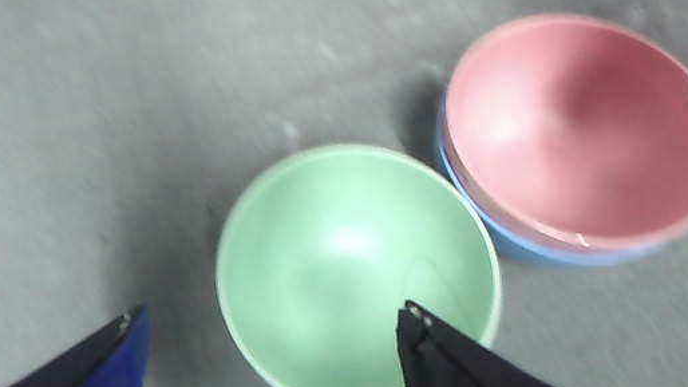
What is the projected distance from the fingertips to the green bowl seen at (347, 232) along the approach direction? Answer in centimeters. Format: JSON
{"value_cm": 25.1}
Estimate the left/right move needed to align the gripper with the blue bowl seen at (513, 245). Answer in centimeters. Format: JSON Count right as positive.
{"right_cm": 13.5}
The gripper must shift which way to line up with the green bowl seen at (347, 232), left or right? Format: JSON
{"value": "right"}
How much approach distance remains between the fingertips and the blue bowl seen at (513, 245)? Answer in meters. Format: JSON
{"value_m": 0.201}
